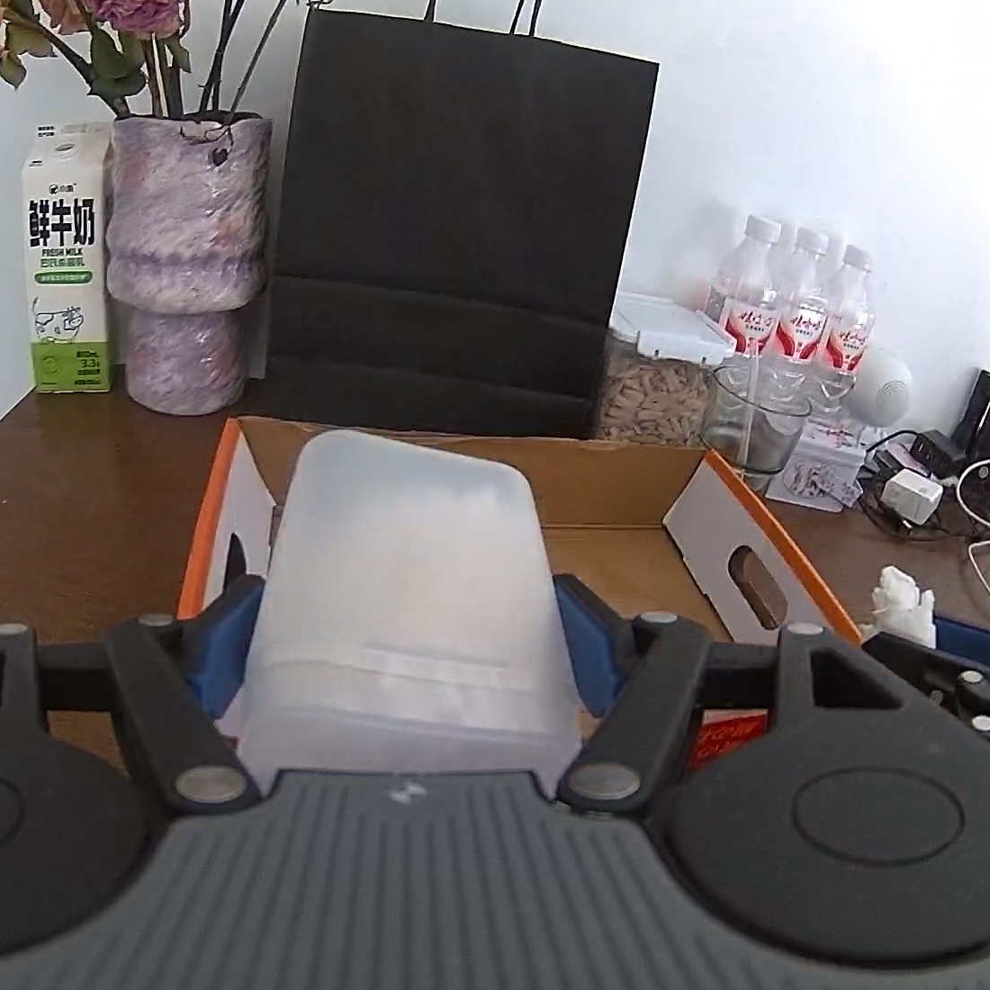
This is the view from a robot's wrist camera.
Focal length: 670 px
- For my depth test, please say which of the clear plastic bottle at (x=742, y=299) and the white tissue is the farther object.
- the clear plastic bottle
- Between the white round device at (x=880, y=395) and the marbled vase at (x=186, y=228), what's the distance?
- 67 cm
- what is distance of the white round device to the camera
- 57 cm
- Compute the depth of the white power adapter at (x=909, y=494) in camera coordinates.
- 53 cm
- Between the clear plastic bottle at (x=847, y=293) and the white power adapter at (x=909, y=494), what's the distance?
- 21 cm
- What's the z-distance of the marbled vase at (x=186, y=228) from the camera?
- 46 cm
